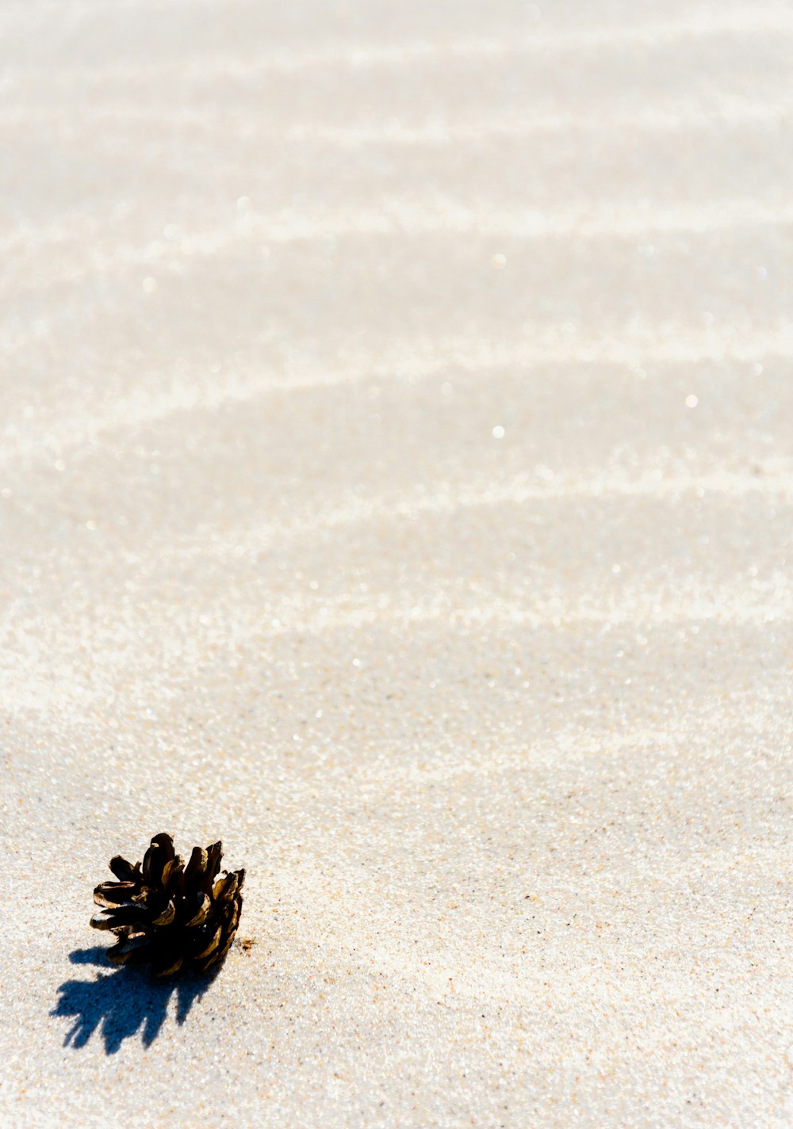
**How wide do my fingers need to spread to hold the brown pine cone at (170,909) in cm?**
4.2 centimeters.

